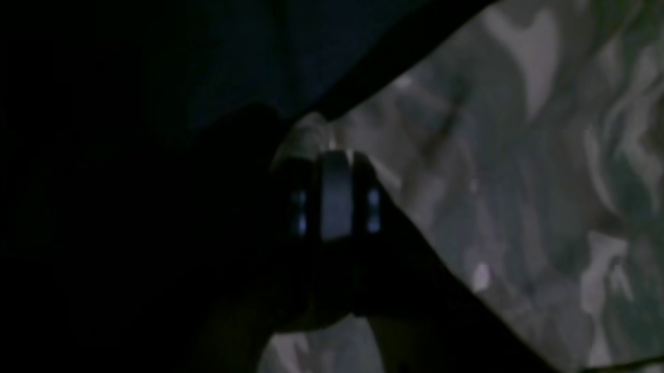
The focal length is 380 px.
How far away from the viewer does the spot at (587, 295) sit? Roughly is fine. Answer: 7 in.
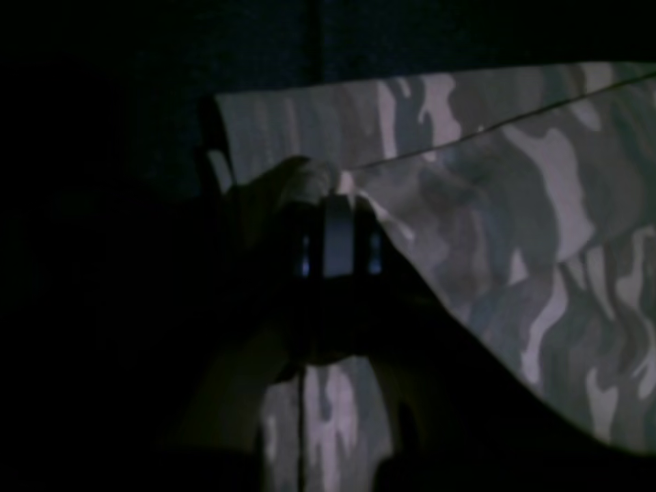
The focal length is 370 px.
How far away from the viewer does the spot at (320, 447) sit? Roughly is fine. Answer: 6 in.
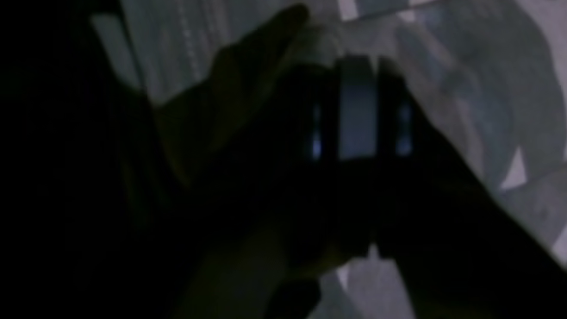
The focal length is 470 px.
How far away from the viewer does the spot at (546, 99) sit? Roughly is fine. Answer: 5 in.
